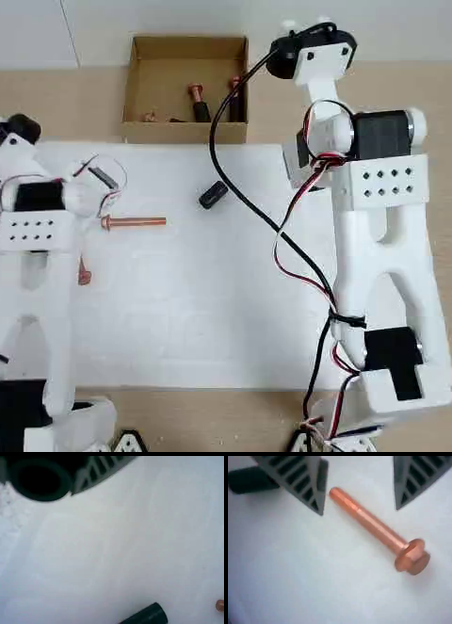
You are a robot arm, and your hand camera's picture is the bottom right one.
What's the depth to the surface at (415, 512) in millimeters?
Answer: 209
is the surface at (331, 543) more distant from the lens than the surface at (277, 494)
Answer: Yes
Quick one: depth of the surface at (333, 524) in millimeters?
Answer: 184
